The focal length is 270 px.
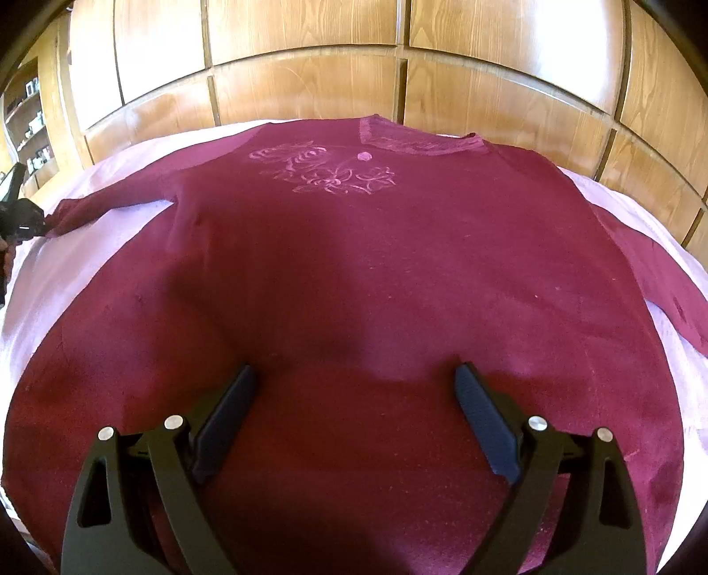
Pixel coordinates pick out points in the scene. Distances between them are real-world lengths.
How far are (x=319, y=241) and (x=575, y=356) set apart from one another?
0.496 ft

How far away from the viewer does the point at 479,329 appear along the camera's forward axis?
0.116 metres

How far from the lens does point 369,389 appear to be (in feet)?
0.341

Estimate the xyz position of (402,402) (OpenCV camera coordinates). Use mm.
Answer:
(19, 40, 100)

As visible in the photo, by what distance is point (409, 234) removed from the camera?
0.152m

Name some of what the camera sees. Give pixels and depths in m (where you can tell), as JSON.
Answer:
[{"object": "dark red long-sleeved shirt", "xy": [354, 274], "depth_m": 0.132}, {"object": "pink sheet", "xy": [66, 274]}]

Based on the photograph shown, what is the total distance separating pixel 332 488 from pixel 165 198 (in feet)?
0.890

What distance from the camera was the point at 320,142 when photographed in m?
0.243

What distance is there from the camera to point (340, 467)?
0.081 metres

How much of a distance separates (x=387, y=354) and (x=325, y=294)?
39 millimetres

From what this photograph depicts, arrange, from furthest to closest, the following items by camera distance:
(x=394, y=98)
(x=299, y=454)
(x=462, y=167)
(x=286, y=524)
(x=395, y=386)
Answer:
(x=394, y=98), (x=462, y=167), (x=395, y=386), (x=299, y=454), (x=286, y=524)

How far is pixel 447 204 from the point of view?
17.6 centimetres

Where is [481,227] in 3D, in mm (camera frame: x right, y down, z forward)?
(84, -47, 162)

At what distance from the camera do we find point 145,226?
6.71 inches

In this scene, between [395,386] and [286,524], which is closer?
[286,524]

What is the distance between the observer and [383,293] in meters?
0.125

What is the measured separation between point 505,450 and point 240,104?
63.5cm

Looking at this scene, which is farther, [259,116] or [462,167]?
[259,116]
